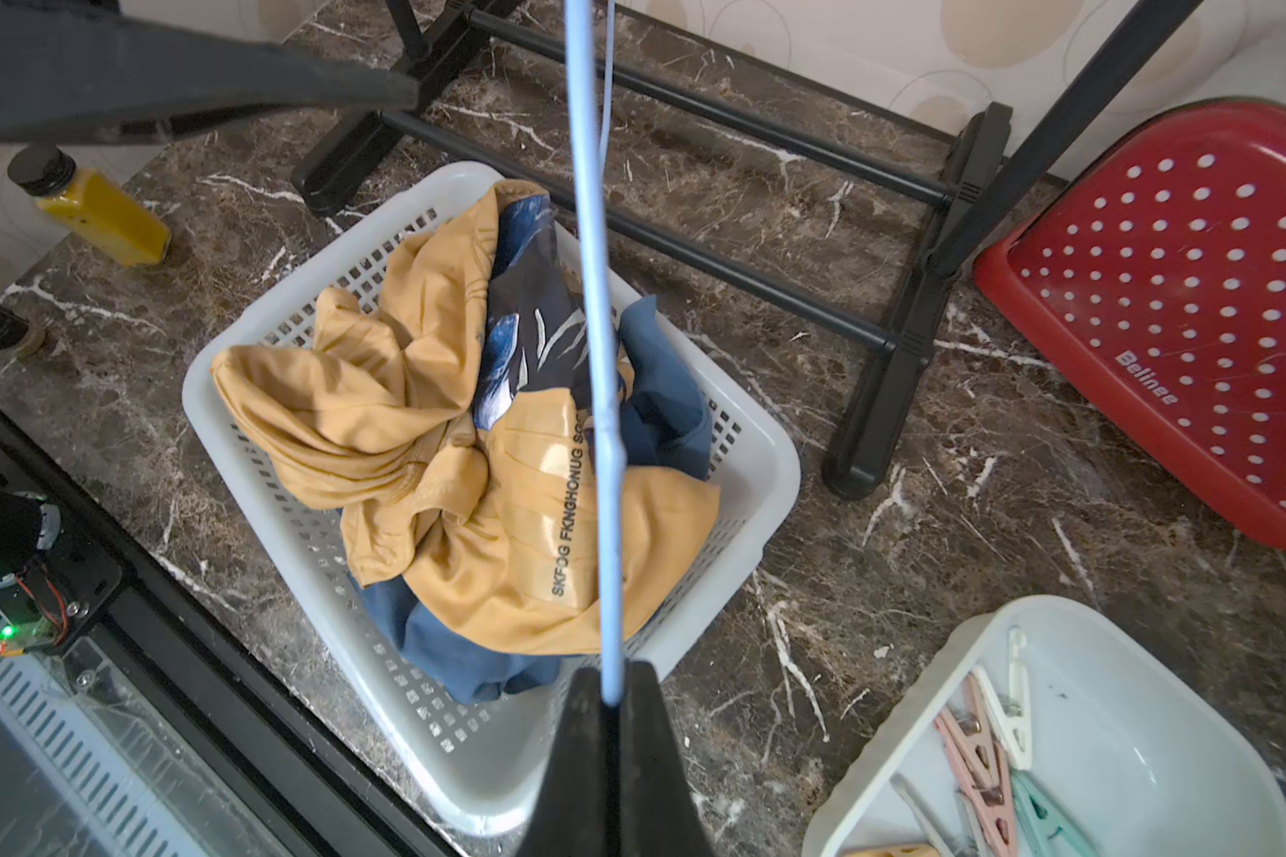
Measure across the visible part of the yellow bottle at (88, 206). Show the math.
True span ≈ 5.5 cm
Edges: (72, 232), (107, 179)
Span in the image = √((107 - 72)² + (232 - 179)²) = 64 px
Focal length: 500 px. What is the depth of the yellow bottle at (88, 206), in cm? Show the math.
Depth = focal length × true span / span in the image = 500 × 5.5 / 64 = 43.0 cm
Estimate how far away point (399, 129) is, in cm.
51.9
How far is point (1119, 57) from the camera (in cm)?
25.6
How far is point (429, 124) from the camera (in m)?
0.51
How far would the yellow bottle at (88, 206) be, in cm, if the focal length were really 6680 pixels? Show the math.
Depth = focal length × true span / span in the image = 6680 × 5.5 / 64 = 574.1 cm
